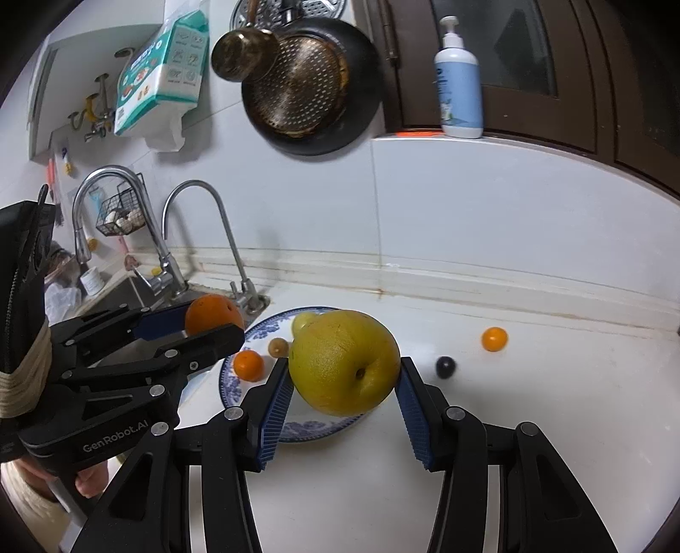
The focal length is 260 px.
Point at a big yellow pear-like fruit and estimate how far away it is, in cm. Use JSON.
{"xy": [344, 361], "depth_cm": 9.6}
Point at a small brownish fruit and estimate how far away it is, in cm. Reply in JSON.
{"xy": [279, 346], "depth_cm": 33.0}
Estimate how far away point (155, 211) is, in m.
0.591
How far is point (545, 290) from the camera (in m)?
0.316
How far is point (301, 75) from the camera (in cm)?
24.7
